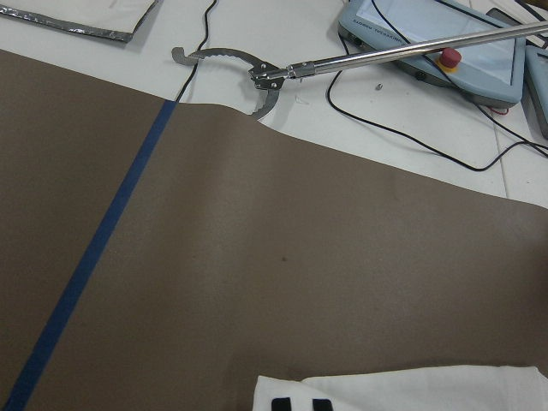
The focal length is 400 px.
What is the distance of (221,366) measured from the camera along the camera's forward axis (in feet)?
0.759

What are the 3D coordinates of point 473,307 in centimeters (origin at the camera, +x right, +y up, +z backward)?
(14.5, -7.3, -29.0)

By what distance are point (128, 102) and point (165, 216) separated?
112mm

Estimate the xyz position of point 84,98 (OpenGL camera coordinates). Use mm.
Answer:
(-151, 87, -316)

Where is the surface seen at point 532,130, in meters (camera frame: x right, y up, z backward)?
(0.394, 0.118, -0.607)

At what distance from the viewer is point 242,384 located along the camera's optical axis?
228 mm

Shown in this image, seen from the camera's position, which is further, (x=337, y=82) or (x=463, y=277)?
(x=337, y=82)

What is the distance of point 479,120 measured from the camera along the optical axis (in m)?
0.592

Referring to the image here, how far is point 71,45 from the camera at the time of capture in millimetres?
494

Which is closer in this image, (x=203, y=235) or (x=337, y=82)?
(x=203, y=235)

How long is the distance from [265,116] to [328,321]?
29.3 cm

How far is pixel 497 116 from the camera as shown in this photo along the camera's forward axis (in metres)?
0.607

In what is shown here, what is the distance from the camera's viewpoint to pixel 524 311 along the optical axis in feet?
0.978

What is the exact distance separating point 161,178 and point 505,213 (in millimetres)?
292

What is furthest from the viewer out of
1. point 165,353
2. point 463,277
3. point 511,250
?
point 511,250

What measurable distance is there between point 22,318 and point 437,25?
0.706 m

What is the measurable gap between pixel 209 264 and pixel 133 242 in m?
0.051

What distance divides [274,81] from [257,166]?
0.742 feet

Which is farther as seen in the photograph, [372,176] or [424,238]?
[372,176]

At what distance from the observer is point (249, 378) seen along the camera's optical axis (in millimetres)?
231

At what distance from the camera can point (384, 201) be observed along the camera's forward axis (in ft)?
1.071

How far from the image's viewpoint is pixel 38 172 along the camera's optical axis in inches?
10.73

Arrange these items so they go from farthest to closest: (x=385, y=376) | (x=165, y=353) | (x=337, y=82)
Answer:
(x=337, y=82)
(x=385, y=376)
(x=165, y=353)
